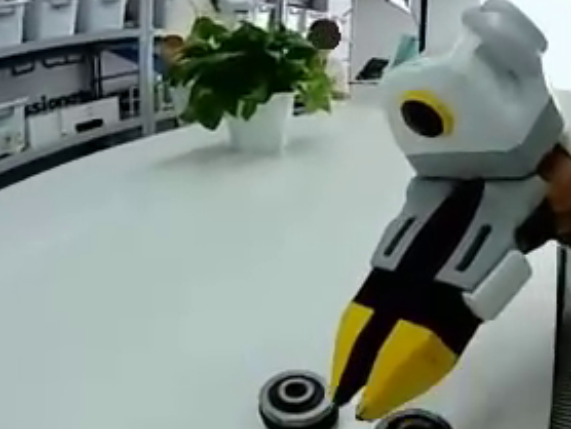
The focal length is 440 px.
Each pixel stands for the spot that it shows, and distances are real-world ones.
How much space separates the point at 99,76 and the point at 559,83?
493.0 cm

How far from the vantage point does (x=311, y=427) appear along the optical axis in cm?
20.9

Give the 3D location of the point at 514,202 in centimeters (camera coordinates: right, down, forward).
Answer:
(10.1, -0.8, 17.5)

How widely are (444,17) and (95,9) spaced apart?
451.2 centimetres

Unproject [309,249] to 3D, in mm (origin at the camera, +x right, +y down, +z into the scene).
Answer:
(24, 36, 451)

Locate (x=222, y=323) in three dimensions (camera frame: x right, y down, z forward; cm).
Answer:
(-5.1, 8.2, 33.4)

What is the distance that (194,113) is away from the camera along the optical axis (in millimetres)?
890

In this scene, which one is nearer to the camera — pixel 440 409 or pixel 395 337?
pixel 395 337

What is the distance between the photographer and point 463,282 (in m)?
0.169

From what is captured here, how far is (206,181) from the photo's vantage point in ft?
2.472

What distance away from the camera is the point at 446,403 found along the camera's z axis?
0.743 ft

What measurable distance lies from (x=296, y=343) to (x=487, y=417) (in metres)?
0.142

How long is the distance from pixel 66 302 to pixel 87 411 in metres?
0.175

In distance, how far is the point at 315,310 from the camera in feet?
1.111

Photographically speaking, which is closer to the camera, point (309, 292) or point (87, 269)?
point (309, 292)

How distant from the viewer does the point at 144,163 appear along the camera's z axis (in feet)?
3.225

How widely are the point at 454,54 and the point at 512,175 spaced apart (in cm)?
6.3

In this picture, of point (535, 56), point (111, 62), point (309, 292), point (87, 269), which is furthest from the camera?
point (111, 62)

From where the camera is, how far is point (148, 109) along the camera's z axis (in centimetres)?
250.3

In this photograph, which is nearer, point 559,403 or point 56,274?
point 559,403

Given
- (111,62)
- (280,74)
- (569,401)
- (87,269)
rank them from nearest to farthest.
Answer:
1. (569,401)
2. (87,269)
3. (280,74)
4. (111,62)

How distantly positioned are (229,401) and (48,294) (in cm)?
28.5

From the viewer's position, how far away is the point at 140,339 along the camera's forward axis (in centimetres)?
32.5
